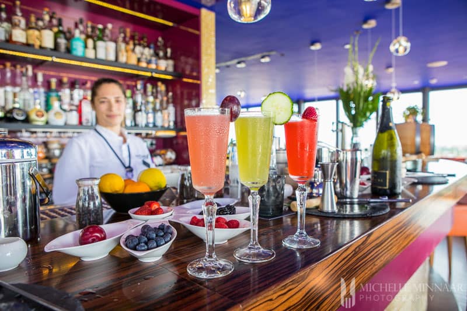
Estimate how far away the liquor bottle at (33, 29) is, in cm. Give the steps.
Endpoints: (33, 14), (33, 47)
Physical size: about 26.4 cm
Size in the image = 47 - 14 = 33 px
Focal length: about 330 px
Distance = focal length * physical size / size in the image = 330 * 26.4 / 33 = 264.0 cm
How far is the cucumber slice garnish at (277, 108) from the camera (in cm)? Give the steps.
Endpoints: (277, 91), (277, 125)
Physical size: about 9.3 cm
Size in the image = 125 - 91 = 34 px
Distance = focal length * physical size / size in the image = 330 * 9.3 / 34 = 90.3 cm
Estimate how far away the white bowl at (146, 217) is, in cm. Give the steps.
Endpoints: (128, 213), (173, 211)
Physical size: about 14.5 cm
Size in the image = sqrt((173 - 128)^2 + (213 - 211)^2) = 45 px
Distance = focal length * physical size / size in the image = 330 * 14.5 / 45 = 106.3 cm
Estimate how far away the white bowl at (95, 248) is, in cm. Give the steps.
Endpoints: (48, 242), (144, 222)
Physical size: about 23.4 cm
Size in the image = sqrt((144 - 48)^2 + (242 - 222)^2) = 98 px
Distance = focal length * physical size / size in the image = 330 * 23.4 / 98 = 78.8 cm
